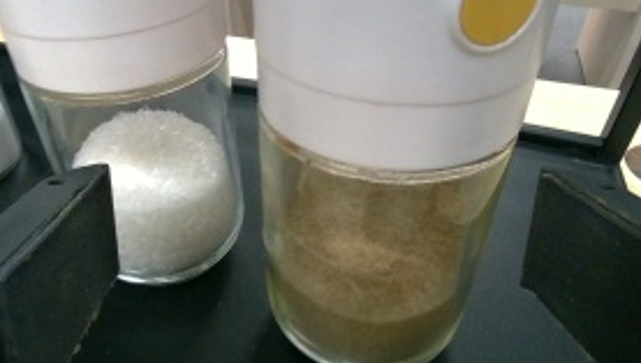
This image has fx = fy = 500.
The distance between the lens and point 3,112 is 20.9 centimetres.
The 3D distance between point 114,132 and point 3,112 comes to 11.9 centimetres.
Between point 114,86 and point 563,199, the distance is 10.0 centimetres.
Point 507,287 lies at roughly 18.4 centimetres from the camera.
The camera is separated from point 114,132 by 12.8 centimetres.
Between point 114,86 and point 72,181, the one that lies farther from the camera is point 114,86.
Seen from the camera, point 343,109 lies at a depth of 9.3 centimetres.
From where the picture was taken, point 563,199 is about 9.3 centimetres away.
